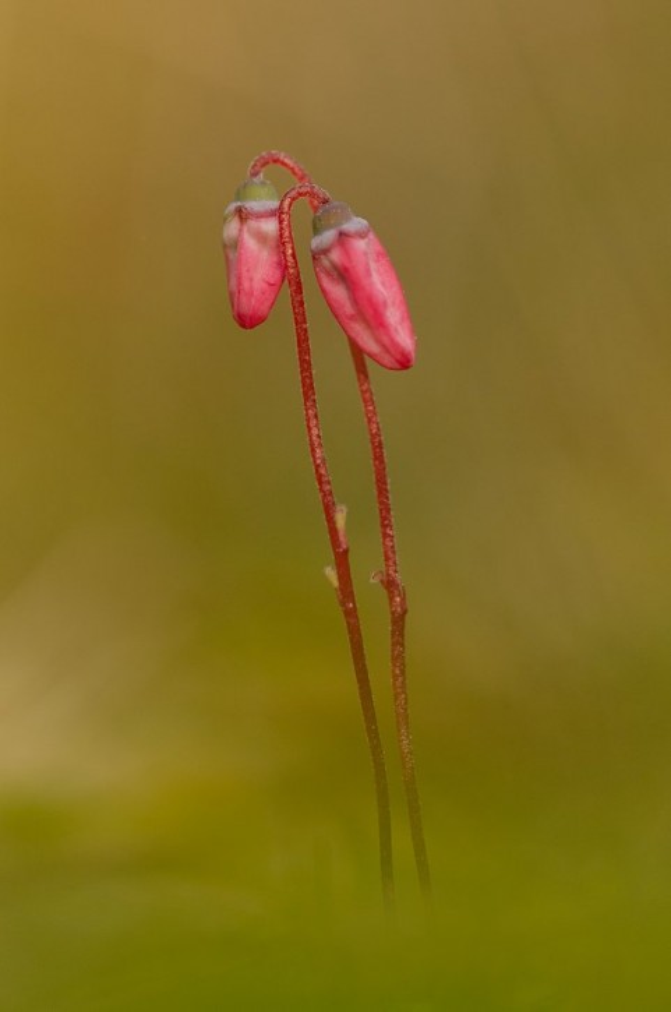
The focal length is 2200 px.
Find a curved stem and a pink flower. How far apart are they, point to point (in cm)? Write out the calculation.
Curved stem: at (336, 533), depth: about 10.1 cm
Pink flower: at (362, 286), depth: about 9.7 cm
Offset in the image plane: about 1.1 cm
Depth offset = 10.1 - 9.7 = 0.4 cm
Straight-line distance = sqrt(offset in the image plane^2 + depth offset^2) = sqrt(1.1^2 + 0.4^2) = 1.2 cm
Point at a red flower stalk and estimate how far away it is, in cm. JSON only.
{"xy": [387, 346], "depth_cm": 9.8}
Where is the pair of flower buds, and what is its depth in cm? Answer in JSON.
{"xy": [334, 267], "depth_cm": 9.7}
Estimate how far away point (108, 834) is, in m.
0.13
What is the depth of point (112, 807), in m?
0.13
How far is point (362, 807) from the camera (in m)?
0.13
